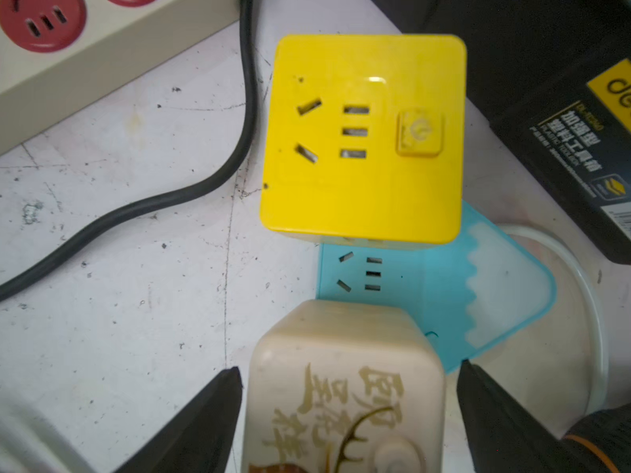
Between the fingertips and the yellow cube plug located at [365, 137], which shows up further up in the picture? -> The yellow cube plug located at [365, 137]
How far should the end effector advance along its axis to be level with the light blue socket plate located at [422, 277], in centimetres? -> 4.4 cm
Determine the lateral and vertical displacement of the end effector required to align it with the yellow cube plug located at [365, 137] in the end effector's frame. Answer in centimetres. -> Right: 0.5 cm, then up: 7.6 cm
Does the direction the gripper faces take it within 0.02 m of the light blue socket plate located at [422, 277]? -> No
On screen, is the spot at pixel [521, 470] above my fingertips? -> No
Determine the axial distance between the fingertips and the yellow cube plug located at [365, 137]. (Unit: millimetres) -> 19 mm
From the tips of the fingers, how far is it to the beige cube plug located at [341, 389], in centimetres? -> 2.6 cm
